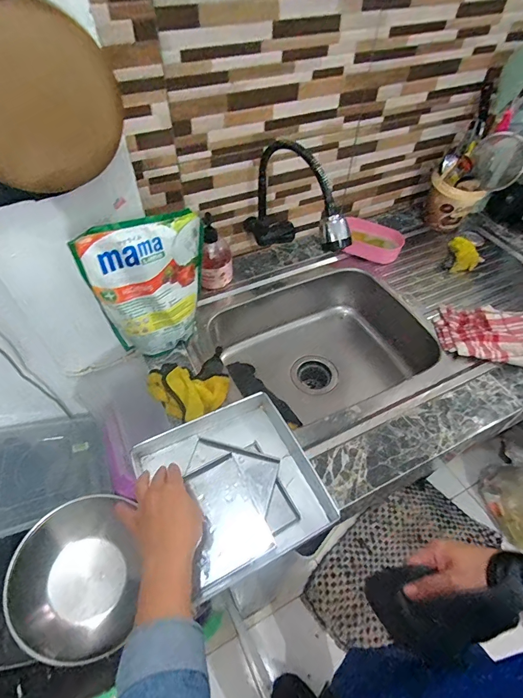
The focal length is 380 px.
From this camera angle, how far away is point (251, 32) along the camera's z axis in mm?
593

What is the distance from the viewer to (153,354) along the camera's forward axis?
2.357 feet

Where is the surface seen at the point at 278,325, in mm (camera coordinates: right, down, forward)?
(44, -64, 1014)

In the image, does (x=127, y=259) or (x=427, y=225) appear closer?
(x=127, y=259)

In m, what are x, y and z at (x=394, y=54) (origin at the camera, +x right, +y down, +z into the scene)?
(0.254, -0.560, 0.723)

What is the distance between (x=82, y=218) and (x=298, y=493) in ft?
1.736

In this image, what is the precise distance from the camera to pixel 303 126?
0.744m

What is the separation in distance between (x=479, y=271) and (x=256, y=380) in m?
0.602

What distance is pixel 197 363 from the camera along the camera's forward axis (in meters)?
0.713

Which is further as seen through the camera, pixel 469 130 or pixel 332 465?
pixel 469 130

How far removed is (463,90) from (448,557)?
0.979m

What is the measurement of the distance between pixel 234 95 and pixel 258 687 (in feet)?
4.544

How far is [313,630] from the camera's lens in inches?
43.26

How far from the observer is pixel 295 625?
1103mm

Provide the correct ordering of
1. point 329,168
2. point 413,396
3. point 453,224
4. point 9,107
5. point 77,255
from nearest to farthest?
point 9,107 < point 77,255 < point 413,396 < point 329,168 < point 453,224

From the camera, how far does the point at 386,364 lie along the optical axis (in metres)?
0.913

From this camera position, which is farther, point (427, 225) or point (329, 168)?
point (427, 225)

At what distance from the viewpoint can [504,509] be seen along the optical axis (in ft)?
4.211

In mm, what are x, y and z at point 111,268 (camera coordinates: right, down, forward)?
(-235, -127, 594)

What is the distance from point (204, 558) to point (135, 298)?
0.408 meters

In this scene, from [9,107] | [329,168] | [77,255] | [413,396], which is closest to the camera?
[9,107]

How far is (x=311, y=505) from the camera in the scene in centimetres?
55.5

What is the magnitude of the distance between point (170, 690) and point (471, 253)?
0.967 metres
